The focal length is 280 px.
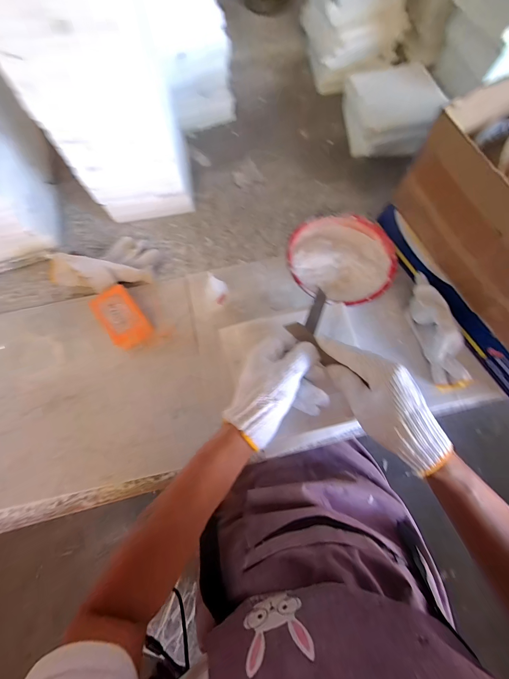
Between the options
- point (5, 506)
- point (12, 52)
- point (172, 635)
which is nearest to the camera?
point (12, 52)

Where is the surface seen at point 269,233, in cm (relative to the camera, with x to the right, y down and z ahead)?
(2.8, -20.0, 52.3)

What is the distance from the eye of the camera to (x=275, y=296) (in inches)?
18.71

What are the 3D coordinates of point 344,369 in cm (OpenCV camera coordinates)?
(9.8, 3.2, 30.2)

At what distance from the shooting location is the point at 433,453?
0.25 metres

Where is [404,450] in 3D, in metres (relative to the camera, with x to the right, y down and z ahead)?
(0.138, 0.102, 0.254)

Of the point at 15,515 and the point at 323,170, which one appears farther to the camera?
the point at 323,170

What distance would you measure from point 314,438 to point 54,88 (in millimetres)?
560

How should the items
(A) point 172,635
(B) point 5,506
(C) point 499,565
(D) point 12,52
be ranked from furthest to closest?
1. (A) point 172,635
2. (B) point 5,506
3. (D) point 12,52
4. (C) point 499,565

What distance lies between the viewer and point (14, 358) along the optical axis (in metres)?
0.42

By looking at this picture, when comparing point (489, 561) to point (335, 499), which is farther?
point (335, 499)

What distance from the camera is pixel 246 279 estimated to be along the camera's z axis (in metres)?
0.48

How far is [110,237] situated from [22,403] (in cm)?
32.1

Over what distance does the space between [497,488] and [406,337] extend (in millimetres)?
1030

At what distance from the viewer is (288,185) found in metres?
0.56

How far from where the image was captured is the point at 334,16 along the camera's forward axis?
538 mm

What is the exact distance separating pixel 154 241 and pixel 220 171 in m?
0.21

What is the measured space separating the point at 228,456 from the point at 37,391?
34.8 centimetres

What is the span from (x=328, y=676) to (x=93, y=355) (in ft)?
1.45

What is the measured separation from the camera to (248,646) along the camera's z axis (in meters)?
0.21

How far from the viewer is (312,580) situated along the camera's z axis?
29.5 cm

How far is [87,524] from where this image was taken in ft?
3.79
